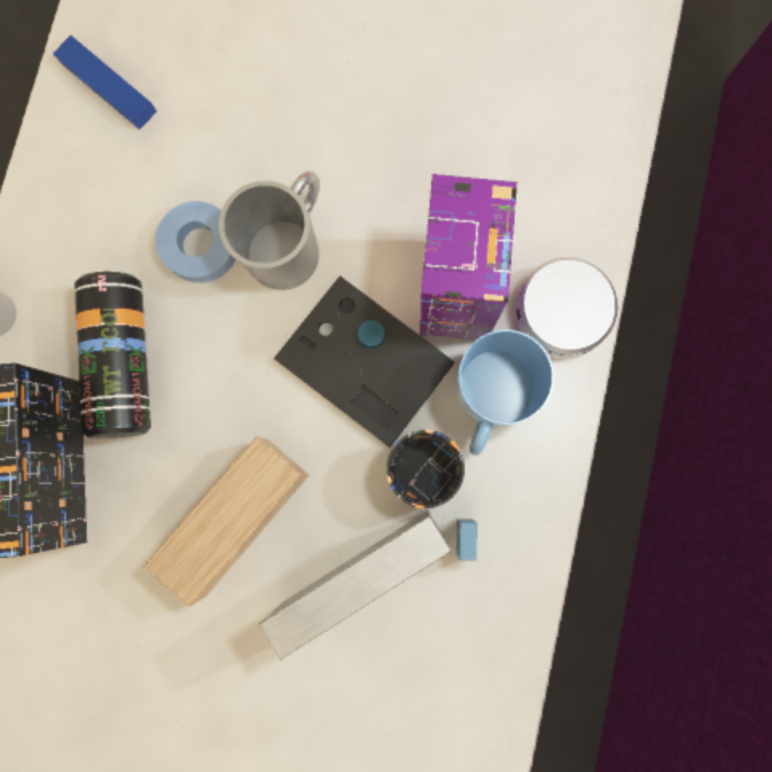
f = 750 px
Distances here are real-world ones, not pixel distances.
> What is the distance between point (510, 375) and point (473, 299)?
Approximately 5.9 inches.
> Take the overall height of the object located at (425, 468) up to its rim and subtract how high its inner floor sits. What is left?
Approximately 2.3 inches.
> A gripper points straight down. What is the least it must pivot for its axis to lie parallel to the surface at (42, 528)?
Approximately 0 degrees.
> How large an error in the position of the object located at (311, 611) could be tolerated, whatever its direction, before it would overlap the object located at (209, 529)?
Approximately 2.0 inches.
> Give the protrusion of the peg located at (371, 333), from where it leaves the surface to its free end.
Approximately 0.4 inches.
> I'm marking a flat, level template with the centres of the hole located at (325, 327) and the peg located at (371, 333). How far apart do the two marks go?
Approximately 1.6 inches.
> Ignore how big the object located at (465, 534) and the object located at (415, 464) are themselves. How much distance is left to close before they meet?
Approximately 0.8 inches.
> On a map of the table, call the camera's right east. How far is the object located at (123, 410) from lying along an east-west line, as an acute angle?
Approximately 84 degrees.
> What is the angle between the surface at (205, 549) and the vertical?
Approximately 90 degrees.
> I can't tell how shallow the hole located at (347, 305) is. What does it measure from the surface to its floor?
Approximately 0.4 inches.
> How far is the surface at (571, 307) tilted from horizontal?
Approximately 0 degrees.
